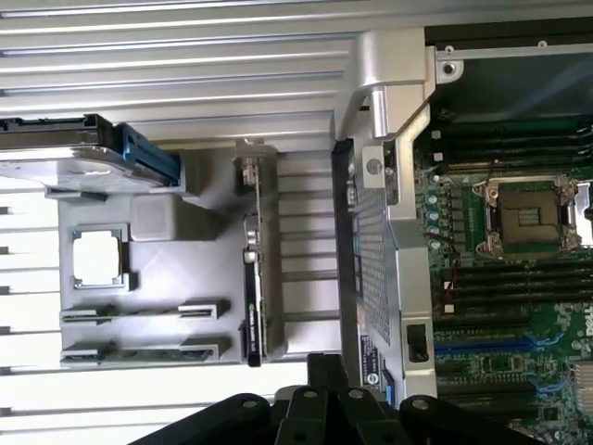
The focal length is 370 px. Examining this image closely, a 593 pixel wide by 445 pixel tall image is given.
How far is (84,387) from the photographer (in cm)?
36.0

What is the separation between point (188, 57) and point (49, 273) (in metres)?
0.261

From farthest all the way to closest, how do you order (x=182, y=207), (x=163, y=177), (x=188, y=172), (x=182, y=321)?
(x=182, y=321)
(x=188, y=172)
(x=163, y=177)
(x=182, y=207)

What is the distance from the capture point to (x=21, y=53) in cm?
37.7

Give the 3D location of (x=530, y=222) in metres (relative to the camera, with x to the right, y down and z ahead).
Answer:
(0.221, -0.005, 0.340)

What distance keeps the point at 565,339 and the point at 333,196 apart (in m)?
0.256

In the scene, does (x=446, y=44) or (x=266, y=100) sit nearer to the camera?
(x=446, y=44)

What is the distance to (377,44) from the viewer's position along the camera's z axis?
0.197 metres

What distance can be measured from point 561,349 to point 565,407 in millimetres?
53

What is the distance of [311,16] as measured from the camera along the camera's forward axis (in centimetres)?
36.9

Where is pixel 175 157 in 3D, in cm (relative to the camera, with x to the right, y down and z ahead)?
(-10.5, -6.1, 31.9)

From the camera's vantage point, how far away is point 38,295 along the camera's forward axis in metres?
0.363

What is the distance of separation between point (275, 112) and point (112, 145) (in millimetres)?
186

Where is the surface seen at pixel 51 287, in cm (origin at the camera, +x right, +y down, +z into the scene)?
(-24.6, 6.1, 36.4)

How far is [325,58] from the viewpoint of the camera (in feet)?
1.213

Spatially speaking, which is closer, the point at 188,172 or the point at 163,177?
the point at 163,177

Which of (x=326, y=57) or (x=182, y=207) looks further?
(x=326, y=57)

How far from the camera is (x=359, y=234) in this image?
1.007 feet

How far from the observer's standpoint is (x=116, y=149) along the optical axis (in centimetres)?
22.5

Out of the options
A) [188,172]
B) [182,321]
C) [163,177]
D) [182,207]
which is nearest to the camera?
[182,207]

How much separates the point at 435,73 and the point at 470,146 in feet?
0.557

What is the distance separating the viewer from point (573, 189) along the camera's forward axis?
1.108ft

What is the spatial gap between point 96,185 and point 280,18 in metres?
0.244
